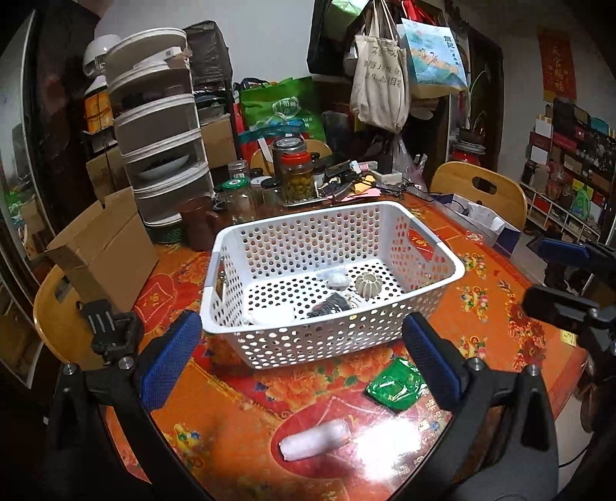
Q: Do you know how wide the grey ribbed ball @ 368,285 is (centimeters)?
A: roughly 4.8 cm
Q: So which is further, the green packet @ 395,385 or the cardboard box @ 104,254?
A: That's the cardboard box.
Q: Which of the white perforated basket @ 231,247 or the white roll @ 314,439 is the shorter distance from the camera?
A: the white roll
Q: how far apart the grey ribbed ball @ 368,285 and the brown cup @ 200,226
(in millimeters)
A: Just about 399 mm.
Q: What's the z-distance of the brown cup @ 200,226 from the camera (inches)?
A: Maybe 21.0 in.
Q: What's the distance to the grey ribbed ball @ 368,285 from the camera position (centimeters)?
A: Around 38.3 cm.
